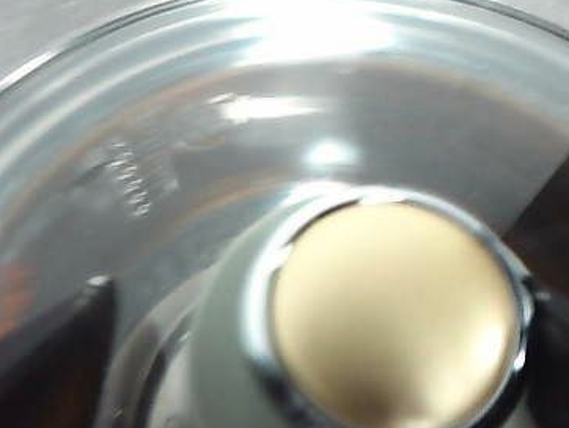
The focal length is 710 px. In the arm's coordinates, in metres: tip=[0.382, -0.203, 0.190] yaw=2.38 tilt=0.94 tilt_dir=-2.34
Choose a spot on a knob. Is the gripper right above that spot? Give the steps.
Knob: at (395, 321)
Going straight down, the gripper lands at: (311, 299)
Error right in the picture ≈ 0.012 m
Error up in the picture ≈ -0.012 m
Picture right, in the arm's axes = (cos(yaw), sin(yaw)) = (cos(2.38), sin(2.38)) = (-0.724, 0.690)
Picture up, in the arm's axes = (-sin(yaw), cos(yaw)) = (-0.690, -0.724)
Move = error right × picture right + error up × picture up = 0.012 × (-0.724, 0.690) + (-0.012) × (-0.690, -0.724) = (0.000, 0.017) m
New position = tip + move = (0.382, -0.203) + (0.000, 0.017) = (0.382, -0.186) m
Length of the move = √(0.000² + 0.017²) = 0.017 m
Lined up (within 0.02 m)? 0.017 < 0.02, so yes
